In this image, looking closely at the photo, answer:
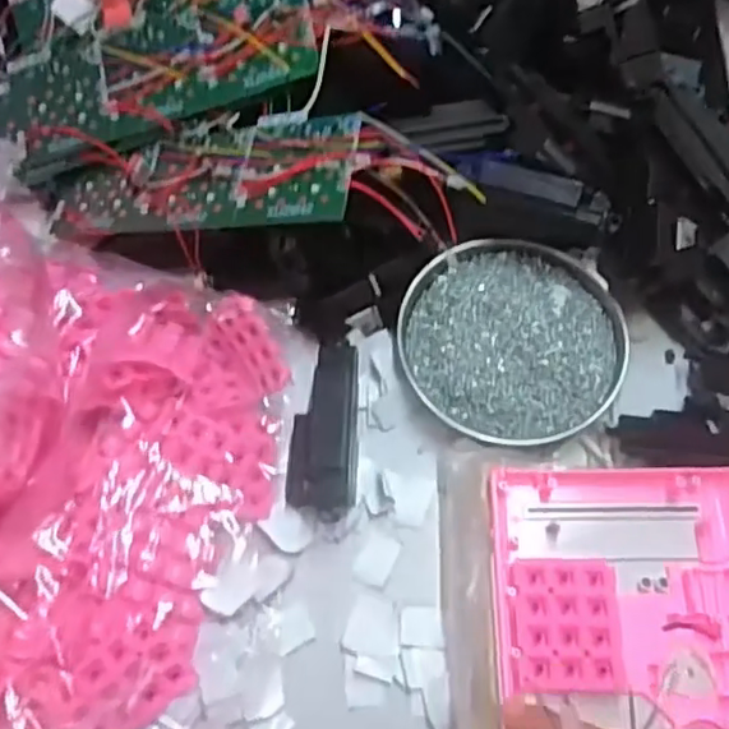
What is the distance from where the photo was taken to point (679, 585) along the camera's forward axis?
1.290 ft

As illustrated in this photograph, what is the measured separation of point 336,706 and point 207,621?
8.1cm

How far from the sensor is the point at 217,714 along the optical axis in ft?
1.331

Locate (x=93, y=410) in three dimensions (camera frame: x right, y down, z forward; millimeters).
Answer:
(-147, 25, 422)

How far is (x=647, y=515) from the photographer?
0.410m

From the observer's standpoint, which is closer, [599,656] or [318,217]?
[599,656]

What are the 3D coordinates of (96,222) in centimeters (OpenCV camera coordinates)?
(-17.1, -9.1, 49.1)

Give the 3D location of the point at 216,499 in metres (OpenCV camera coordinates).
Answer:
(-0.081, 0.074, 0.429)

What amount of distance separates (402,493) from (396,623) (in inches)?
2.77

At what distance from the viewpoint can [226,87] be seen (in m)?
0.466

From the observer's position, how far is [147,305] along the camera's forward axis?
450 millimetres

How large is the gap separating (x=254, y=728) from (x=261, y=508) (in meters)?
0.111

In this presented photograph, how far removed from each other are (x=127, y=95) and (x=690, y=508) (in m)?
0.418

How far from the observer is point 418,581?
0.429m

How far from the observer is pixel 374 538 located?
1.442 feet

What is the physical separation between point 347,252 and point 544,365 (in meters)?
0.140

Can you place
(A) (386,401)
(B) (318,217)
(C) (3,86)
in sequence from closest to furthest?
(B) (318,217), (A) (386,401), (C) (3,86)

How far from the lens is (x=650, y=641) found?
0.385m

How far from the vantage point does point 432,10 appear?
1.540 feet

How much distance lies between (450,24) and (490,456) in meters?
0.270

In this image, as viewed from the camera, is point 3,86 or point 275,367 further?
point 3,86

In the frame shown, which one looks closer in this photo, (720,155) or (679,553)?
(679,553)

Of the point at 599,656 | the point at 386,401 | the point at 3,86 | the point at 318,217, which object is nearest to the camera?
the point at 599,656
